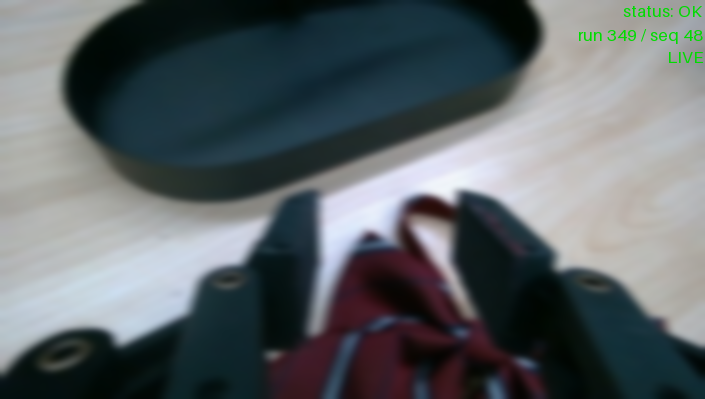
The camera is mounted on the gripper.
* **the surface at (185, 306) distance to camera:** 15.7 cm
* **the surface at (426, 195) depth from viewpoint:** 18.1 cm
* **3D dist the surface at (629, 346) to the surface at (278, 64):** 24.2 cm
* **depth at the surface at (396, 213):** 19.0 cm
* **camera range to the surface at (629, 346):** 5.2 cm
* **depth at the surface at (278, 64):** 24.6 cm
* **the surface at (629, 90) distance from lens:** 26.0 cm
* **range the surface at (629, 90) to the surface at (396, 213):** 21.0 cm
